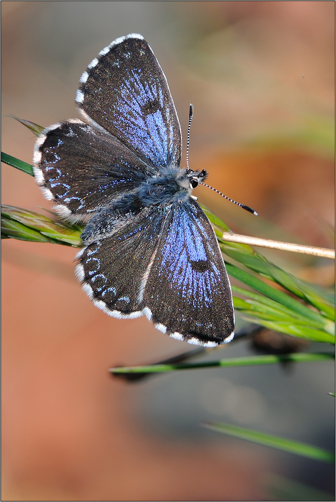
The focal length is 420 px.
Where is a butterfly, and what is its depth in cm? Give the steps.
Pixel: (136, 199)
Opposite edges: (91, 64), (184, 340)
Size in pixels = sqrt((184 - 91)^2 + (340 - 64)^2) = 291 px
True size: about 2.4 cm
Distance from the camera = focal length * true size / size in pixels = 420 * 2.4 / 291 = 3.5 cm
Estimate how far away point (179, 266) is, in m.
0.033
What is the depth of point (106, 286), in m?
0.033
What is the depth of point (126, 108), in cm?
3.6
